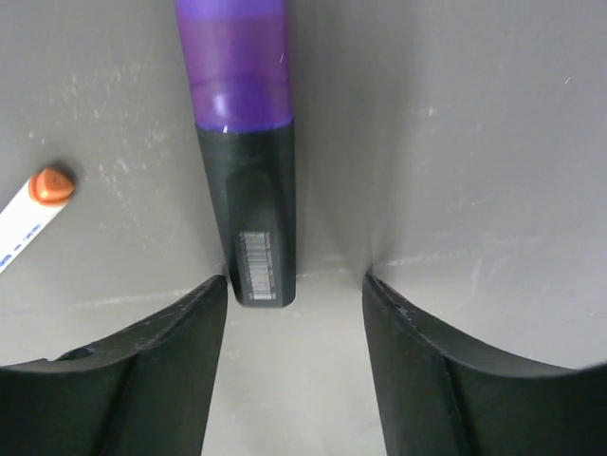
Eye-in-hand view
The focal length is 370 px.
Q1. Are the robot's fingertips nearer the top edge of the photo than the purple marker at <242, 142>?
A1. no

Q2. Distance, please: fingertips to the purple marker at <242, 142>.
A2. 6.7 cm

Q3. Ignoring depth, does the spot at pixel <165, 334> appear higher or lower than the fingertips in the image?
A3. lower

